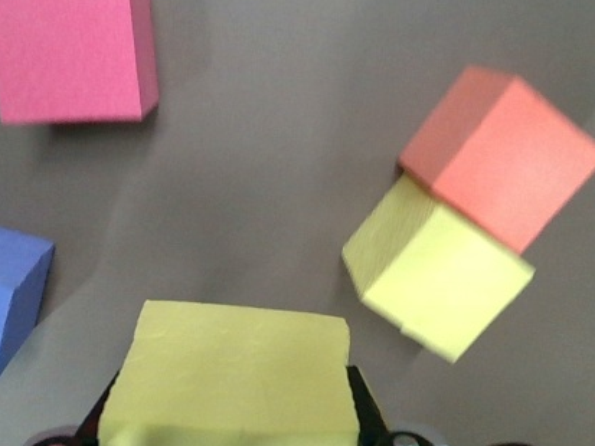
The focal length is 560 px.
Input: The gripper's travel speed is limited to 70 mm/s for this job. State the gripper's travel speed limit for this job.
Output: 70 mm/s
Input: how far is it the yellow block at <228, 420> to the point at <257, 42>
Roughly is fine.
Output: Approximately 0.22 metres.
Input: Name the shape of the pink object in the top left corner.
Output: Cube-like
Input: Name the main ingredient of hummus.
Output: Chickpeas
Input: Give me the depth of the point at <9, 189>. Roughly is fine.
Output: Approximately 0.30 metres.
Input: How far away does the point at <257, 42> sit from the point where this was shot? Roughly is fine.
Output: Approximately 0.28 metres.
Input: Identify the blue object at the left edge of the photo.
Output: It is a blue block, partly out of view.
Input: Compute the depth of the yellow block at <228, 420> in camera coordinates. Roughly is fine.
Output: Approximately 0.12 metres.
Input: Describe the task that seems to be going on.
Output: A gripper seems to be picking up and moving colored blocks.
